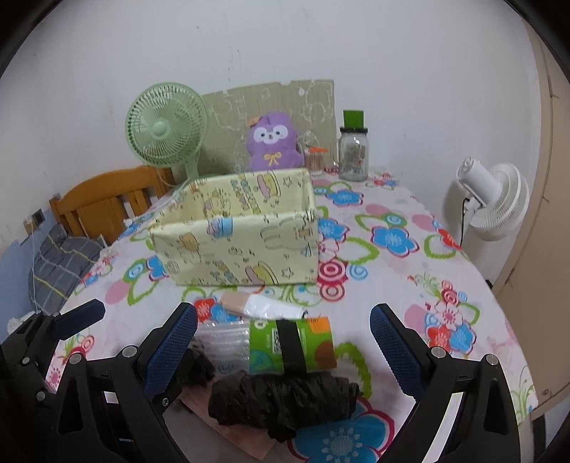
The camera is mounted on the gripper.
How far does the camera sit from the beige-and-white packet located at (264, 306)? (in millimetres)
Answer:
222 mm
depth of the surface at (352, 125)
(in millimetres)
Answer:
461 mm
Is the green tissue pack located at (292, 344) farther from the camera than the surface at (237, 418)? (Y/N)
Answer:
Y
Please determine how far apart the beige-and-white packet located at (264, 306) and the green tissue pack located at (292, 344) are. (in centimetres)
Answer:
6.2 cm
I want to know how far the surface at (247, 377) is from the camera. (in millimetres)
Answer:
142 mm
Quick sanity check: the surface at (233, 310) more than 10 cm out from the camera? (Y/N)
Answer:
Y
